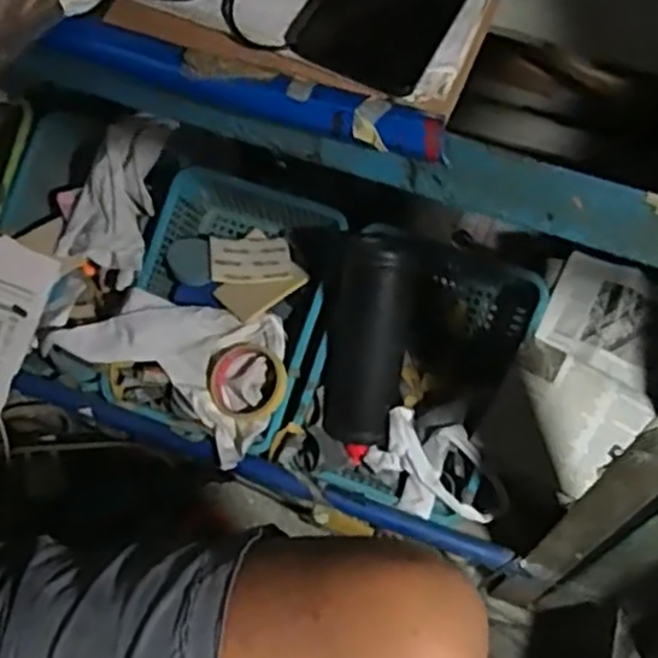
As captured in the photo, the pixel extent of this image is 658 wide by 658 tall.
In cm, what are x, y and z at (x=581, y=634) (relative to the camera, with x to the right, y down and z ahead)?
(37.3, 45.6, 111.9)

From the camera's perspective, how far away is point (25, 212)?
1.007 m

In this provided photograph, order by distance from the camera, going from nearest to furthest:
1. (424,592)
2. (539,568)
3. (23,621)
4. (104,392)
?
(424,592)
(23,621)
(539,568)
(104,392)

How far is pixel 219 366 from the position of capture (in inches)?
35.71

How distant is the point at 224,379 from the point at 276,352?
0.230 ft

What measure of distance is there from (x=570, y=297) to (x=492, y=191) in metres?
0.523

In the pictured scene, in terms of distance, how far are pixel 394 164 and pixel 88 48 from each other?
0.181 m

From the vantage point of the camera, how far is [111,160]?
94.0cm

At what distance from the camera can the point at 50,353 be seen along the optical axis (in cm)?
90.3

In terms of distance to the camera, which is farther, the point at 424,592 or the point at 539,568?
the point at 539,568

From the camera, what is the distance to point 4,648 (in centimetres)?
45.9

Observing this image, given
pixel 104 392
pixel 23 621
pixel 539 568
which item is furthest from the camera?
pixel 104 392

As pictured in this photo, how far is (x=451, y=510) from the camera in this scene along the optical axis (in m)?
0.867

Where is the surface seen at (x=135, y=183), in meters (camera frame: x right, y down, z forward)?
(-0.245, -0.181, 0.951)

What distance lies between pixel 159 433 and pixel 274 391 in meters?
0.146

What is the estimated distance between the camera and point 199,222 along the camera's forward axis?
1.016 metres

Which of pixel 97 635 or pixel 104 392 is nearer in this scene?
pixel 97 635

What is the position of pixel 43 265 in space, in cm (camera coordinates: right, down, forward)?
(-34.5, -7.5, 90.8)

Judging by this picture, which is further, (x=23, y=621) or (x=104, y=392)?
(x=104, y=392)

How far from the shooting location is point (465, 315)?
93.8cm

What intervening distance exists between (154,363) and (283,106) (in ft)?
1.837

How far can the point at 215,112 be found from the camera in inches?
16.95

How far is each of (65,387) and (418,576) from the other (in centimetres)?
62.0
